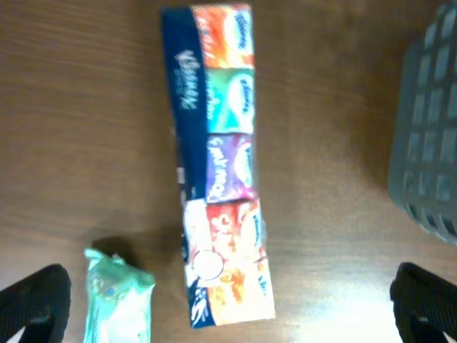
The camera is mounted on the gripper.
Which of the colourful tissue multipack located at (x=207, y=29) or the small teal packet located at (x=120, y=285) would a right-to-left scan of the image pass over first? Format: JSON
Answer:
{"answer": "the colourful tissue multipack"}
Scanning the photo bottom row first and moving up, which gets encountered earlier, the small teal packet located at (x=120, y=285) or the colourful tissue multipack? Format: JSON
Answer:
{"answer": "the small teal packet"}
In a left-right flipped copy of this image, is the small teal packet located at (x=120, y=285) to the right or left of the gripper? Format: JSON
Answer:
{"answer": "right"}
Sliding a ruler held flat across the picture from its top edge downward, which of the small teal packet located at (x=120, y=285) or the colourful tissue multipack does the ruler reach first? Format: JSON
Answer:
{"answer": "the colourful tissue multipack"}
